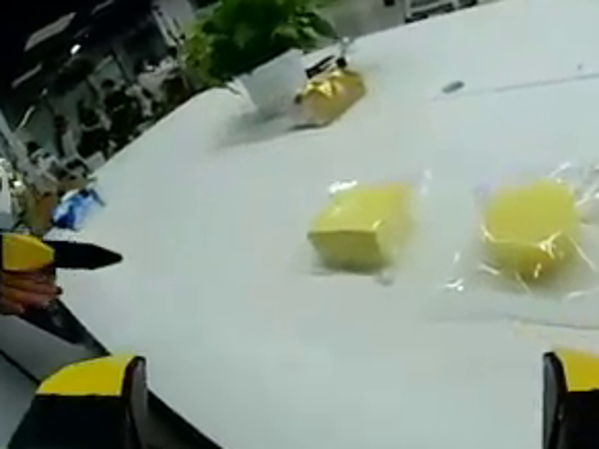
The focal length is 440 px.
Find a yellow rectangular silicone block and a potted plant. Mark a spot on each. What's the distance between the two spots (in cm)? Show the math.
Yellow rectangular silicone block: at (365, 223), depth ≈ 38.9 cm
Potted plant: at (250, 42), depth ≈ 89.1 cm
Offset in the image plane ≈ 38.9 cm
Depth offset = 89.1 − 38.9 = 50.2 cm
Distance = √(offset in the image plane² + depth offset²) = √(38.9² + 50.2²) = 63.5 cm
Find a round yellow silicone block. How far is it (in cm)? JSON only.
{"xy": [530, 227], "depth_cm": 29.3}
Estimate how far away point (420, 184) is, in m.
0.485
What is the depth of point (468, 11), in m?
1.138
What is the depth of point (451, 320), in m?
0.301
